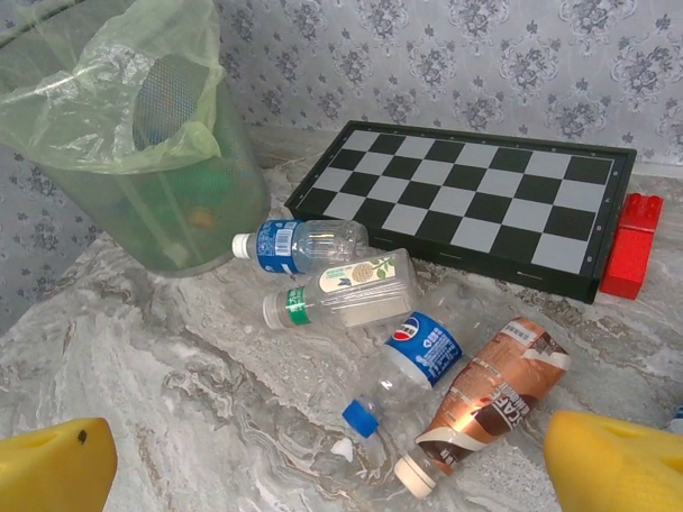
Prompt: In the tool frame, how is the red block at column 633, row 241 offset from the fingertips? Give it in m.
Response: 0.289 metres to the right; 0.078 metres down; 0.310 metres forward.

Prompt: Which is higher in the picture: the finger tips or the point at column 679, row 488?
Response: The finger tips.

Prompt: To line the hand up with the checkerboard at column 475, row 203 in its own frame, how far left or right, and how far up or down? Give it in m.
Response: 0.164 metres to the right; 0.066 metres down.

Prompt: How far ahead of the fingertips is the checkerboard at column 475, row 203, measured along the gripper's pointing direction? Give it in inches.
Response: 15.4 inches.

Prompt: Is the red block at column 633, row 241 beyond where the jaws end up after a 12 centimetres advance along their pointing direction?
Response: Yes.

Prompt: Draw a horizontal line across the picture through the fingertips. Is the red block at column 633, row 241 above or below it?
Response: Above.

